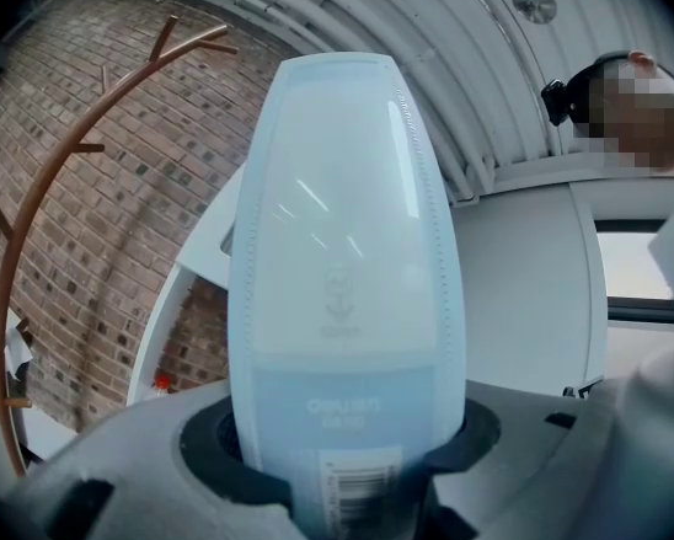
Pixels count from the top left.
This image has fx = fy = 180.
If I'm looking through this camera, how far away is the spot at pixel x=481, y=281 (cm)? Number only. 104.2
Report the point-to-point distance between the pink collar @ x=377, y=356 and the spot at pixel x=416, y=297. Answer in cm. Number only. pink collar not visible
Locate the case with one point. x=342, y=249
